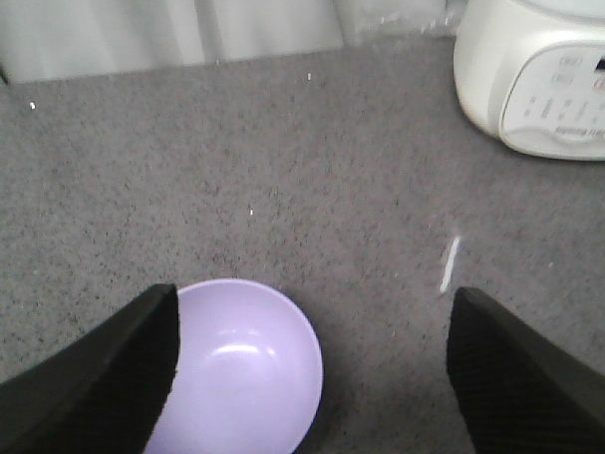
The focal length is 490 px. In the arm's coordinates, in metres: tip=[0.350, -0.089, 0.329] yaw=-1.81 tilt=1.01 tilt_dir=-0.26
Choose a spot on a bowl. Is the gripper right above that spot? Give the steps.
Bowl: pixel (244, 396)
Going straight down, the gripper lands: below the image
Offset right in the image ≈ -0.039 m
Offset up in the image ≈ 0.049 m
Image right, in the arm's axes = (cos(yaw), sin(yaw)) = (cos(-1.81), sin(-1.81)) = (-0.237, -0.972)
Image up, in the arm's axes = (-sin(yaw), cos(yaw)) = (0.972, -0.237)
Move = offset right * image right + offset up * image up = -0.039 * (-0.237, -0.972) + 0.049 * (0.972, -0.237) = (0.057, 0.026) m
Goal = tip + move = (0.350, -0.089) + (0.057, 0.026) = (0.407, -0.063) m
Distance to move = sqrt(0.057^2 + 0.026^2) = 0.063 m
Lined up (within 0.02 m)? 0.063 >= 0.02, so no
